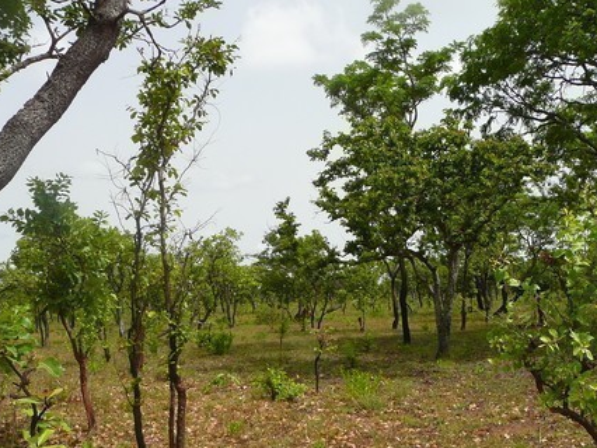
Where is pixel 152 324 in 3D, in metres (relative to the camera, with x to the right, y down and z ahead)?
(-2.27, 1.56, 8.46)

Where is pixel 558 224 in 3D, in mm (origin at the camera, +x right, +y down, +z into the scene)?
(2663, 11, 5616)

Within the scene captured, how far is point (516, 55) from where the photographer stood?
1960 centimetres

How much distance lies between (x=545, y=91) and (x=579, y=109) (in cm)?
140

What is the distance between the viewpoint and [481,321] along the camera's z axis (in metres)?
38.3

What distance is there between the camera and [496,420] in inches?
465

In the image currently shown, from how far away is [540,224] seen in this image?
1549cm

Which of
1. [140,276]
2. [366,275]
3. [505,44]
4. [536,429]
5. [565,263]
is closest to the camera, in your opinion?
[565,263]

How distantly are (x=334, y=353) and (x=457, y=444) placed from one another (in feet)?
44.2

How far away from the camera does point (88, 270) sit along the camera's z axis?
25.2 feet

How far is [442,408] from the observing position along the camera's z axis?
13.5 meters

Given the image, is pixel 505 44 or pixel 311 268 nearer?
pixel 505 44

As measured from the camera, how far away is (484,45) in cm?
2108

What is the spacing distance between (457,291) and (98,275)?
3849 cm

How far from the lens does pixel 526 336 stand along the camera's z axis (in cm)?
517

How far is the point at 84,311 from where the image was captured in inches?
317

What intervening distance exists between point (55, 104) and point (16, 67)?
3.59ft

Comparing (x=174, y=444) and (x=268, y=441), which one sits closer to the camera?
(x=174, y=444)

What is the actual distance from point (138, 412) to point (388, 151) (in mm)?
15650

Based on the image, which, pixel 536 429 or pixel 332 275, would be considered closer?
pixel 536 429

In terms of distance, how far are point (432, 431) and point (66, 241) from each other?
8252mm

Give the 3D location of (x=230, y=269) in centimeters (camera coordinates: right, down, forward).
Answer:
(-299, 202, 2414)

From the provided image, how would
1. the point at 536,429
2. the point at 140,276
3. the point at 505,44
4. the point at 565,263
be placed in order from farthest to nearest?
the point at 505,44
the point at 536,429
the point at 140,276
the point at 565,263
